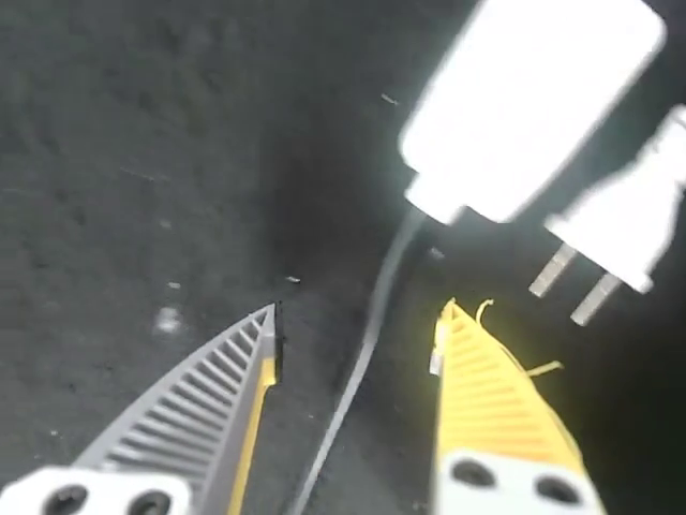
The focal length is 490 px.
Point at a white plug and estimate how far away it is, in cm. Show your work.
Pixel: (620, 224)
Endpoints: (597, 186), (660, 257)
Size in pixels = √((660 − 597)² + (257 − 186)²) = 95 px
True size ≈ 2.6 cm
Depth = focal length × true size ÷ size in pixels = 490 × 2.6 ÷ 95 = 13.4 cm
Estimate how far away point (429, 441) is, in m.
0.150
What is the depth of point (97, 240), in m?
0.149
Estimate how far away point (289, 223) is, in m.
0.141
